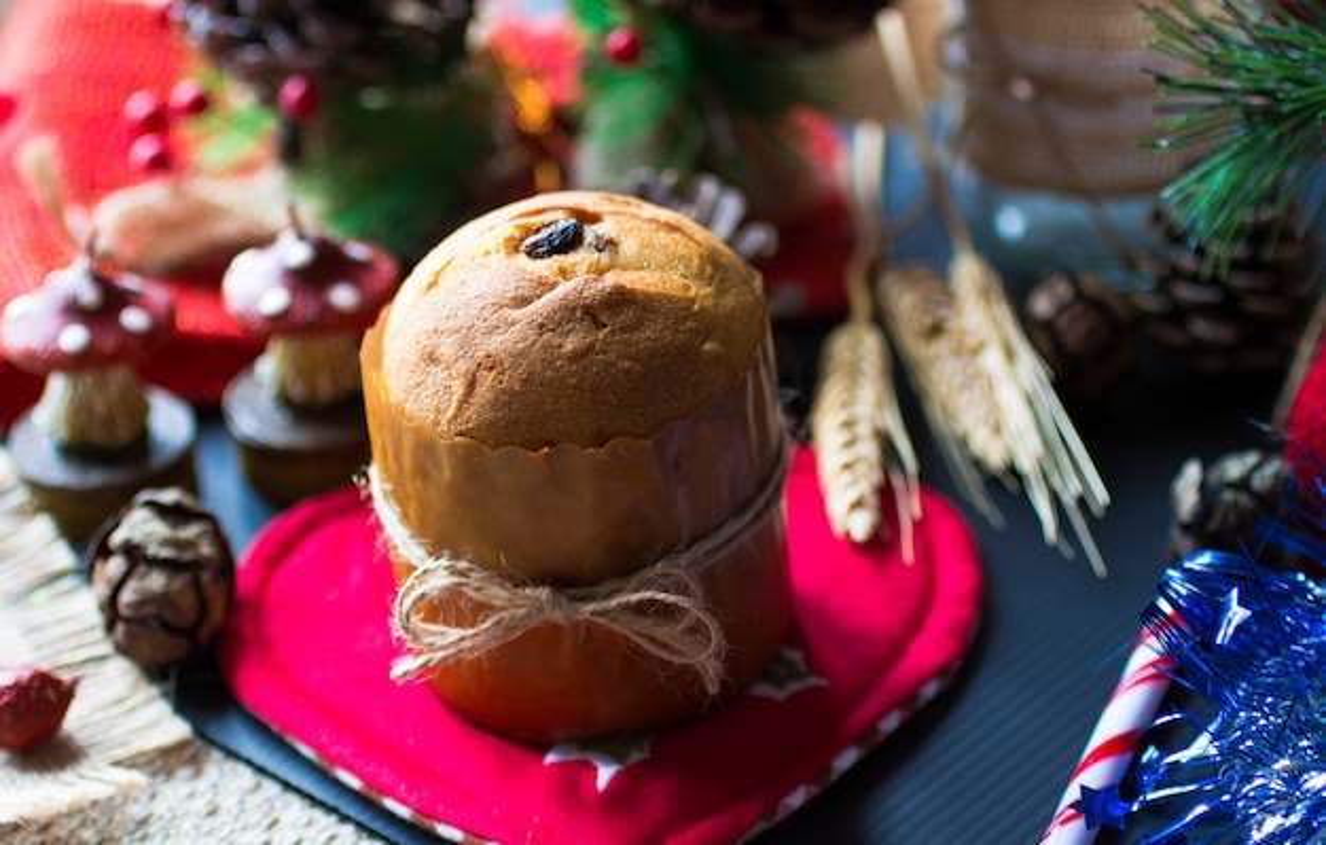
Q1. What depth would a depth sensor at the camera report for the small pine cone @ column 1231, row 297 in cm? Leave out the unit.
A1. 59.4

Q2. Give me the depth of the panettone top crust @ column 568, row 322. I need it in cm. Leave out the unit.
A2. 46.7

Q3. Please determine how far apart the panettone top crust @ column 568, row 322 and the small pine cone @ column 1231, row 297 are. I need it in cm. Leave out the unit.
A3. 20.7

